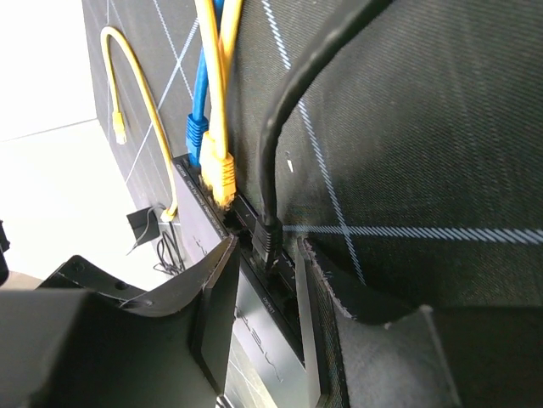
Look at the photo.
Compare the yellow plug at column 120, row 129 and the black plug at column 266, row 237: which is nearer the fingertips? Tell me briefly.
Answer: The black plug is the nearer one.
